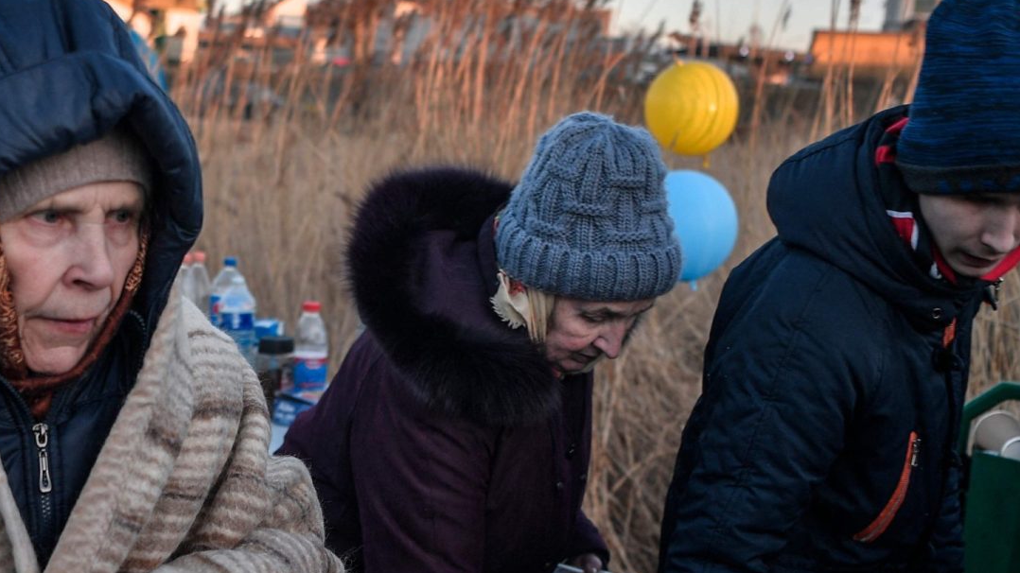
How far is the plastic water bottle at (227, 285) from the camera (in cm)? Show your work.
Edges: (234, 256), (214, 324)
True span ≈ 29.0 cm
Span in the image = √((234 − 214)² + (324 − 256)²) = 71 px
Focal length ≈ 1150 px
Distance = focal length × true span / span in the image = 1150 × 29.0 / 71 = 469.7 cm
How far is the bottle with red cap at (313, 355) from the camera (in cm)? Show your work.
Edges: (313, 300), (310, 395)
True span ≈ 33.9 cm
Span in the image = √((313 − 310)² + (395 − 300)²) = 95 px
Distance = focal length × true span / span in the image = 1150 × 33.9 / 95 = 410.4 cm
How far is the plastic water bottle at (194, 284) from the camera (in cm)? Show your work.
Edges: (200, 250), (199, 310)
True span ≈ 25.0 cm
Span in the image = √((200 − 199)² + (310 − 250)²) = 60 px
Distance = focal length × true span / span in the image = 1150 × 25.0 / 60 = 479.2 cm
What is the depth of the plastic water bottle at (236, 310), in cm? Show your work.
Edges: (236, 257), (241, 354)
True span ≈ 35.5 cm
Span in the image = √((241 − 236)² + (354 − 257)²) = 97 px
Distance = focal length × true span / span in the image = 1150 × 35.5 / 97 = 420.9 cm
